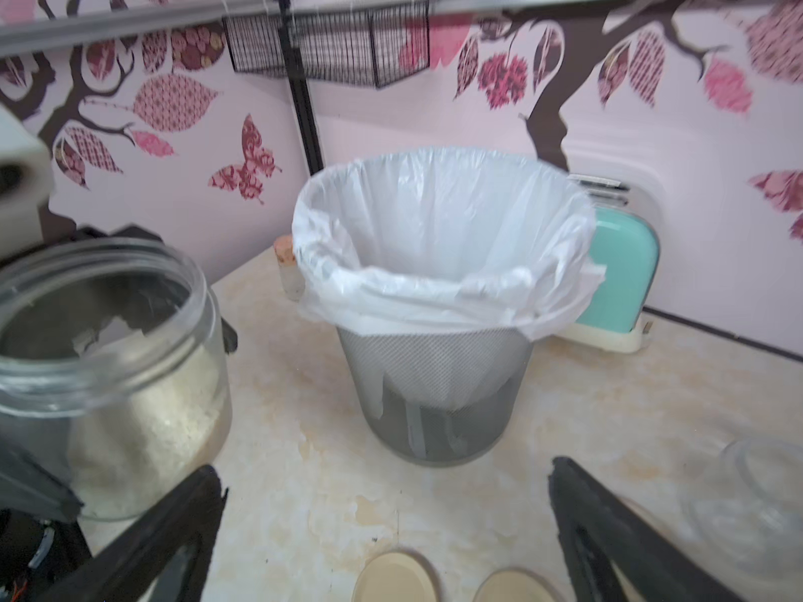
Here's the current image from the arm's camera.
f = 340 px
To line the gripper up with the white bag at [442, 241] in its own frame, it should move 7.0 cm right and 5.4 cm down.
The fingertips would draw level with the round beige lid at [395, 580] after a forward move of 12.0 cm.
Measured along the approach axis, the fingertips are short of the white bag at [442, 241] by 35.2 cm.
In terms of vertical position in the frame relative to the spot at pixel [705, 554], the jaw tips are further up.
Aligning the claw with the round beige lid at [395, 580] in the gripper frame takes 0.9 cm right and 31.0 cm down.
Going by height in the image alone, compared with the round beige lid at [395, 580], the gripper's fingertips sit higher.
